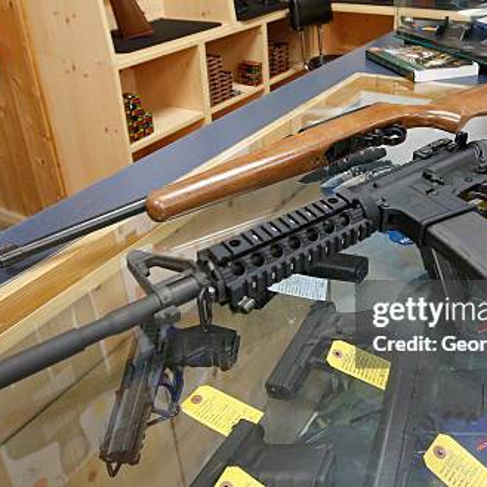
Q: The wooden stock rifle @ (307, 153) or the book on counter @ (421, 62): which one is nearer the camera?
A: the wooden stock rifle
